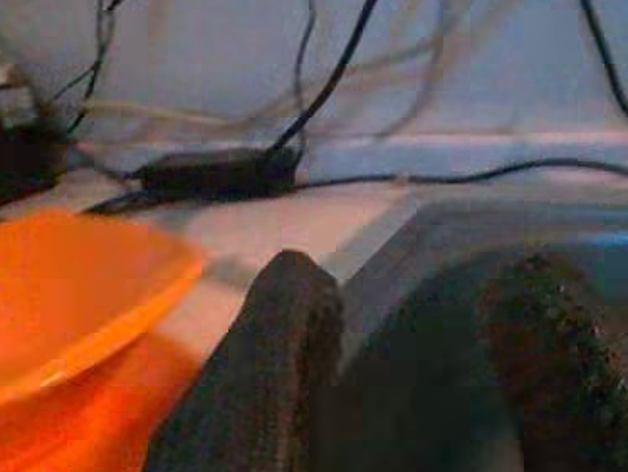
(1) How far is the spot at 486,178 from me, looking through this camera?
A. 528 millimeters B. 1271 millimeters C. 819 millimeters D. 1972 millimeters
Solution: A.
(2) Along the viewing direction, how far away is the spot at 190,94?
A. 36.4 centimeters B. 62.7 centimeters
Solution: B.
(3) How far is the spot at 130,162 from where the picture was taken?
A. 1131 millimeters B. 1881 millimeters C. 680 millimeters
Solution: C.
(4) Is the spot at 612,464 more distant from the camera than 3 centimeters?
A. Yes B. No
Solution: A.
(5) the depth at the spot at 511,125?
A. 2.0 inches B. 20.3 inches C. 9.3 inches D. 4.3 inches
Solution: B.
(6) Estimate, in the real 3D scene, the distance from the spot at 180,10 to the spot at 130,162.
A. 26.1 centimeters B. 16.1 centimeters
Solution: B.
